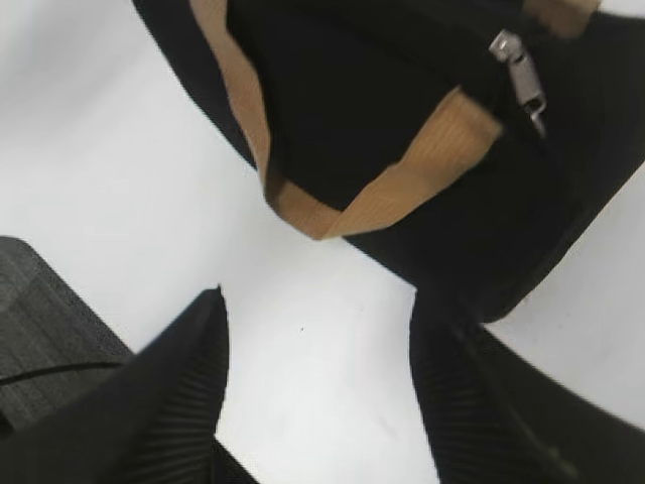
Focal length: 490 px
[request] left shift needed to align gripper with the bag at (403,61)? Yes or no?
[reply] no
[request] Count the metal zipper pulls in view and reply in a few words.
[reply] One zipper pull
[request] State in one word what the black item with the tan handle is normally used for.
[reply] Carrying
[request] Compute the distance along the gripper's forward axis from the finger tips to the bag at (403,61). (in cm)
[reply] 9.7 cm along the approach axis.
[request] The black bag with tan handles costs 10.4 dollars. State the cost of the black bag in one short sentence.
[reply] The black bag costs 10.4 dollars.
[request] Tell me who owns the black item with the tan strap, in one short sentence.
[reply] I can't tell who owns it from the photo.
